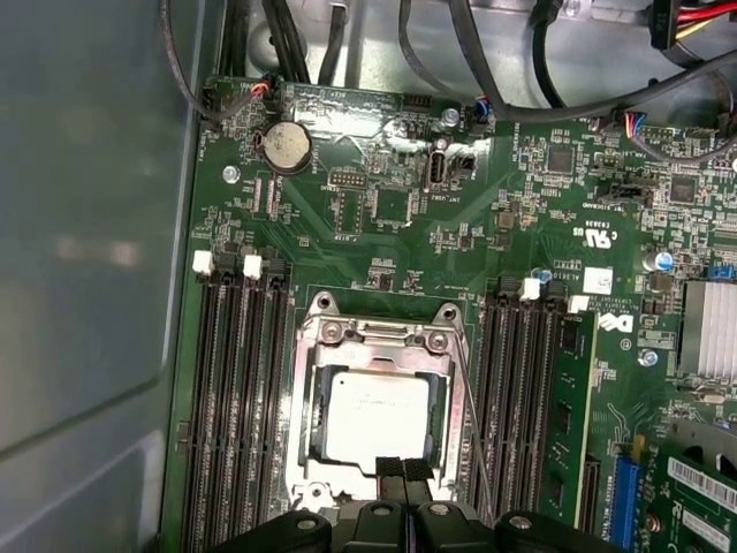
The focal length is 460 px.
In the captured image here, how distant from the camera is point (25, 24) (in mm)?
100

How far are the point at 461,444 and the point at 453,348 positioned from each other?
0.043m

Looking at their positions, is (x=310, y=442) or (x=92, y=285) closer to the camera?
(x=92, y=285)

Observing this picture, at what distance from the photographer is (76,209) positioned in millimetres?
125

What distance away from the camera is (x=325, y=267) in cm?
20.2

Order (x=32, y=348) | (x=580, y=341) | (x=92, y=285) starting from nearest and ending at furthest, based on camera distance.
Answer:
(x=32, y=348)
(x=92, y=285)
(x=580, y=341)

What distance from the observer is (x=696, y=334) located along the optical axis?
0.646ft

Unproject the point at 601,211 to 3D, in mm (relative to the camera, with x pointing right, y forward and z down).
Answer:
(107, 206, -33)

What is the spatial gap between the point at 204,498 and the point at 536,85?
244mm

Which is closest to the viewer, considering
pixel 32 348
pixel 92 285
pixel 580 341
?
pixel 32 348

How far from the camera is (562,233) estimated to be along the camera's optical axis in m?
0.205

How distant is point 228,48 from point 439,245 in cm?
13.7

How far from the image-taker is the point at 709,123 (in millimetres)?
221

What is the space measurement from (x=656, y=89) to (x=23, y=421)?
252mm

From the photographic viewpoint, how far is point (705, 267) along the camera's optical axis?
207 mm

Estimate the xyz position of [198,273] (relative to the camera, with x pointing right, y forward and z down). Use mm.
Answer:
(-69, 187, -4)

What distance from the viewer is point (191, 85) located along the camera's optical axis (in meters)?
0.191

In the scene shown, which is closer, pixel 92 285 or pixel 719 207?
pixel 92 285

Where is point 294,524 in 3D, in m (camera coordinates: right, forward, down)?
(-0.015, 0.092, 0.049)

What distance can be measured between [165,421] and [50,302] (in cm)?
9.9

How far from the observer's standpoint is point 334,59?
217mm

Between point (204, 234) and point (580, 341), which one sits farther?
point (204, 234)

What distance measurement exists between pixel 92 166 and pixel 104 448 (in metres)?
0.092
